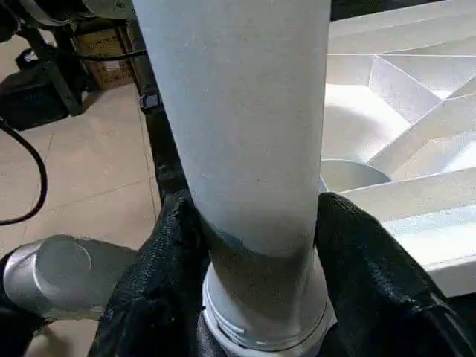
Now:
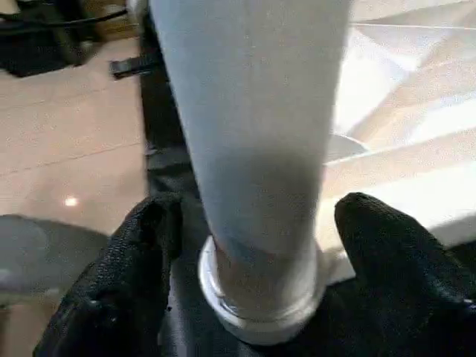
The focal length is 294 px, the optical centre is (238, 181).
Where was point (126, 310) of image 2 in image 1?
on the gripper
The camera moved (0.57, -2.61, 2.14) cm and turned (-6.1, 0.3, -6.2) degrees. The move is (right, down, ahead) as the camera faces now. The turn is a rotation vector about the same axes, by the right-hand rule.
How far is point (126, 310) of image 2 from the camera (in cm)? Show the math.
Match in image 1: it moves with the camera, so can't triangulate
Estimated depth ≈ 6.1 cm
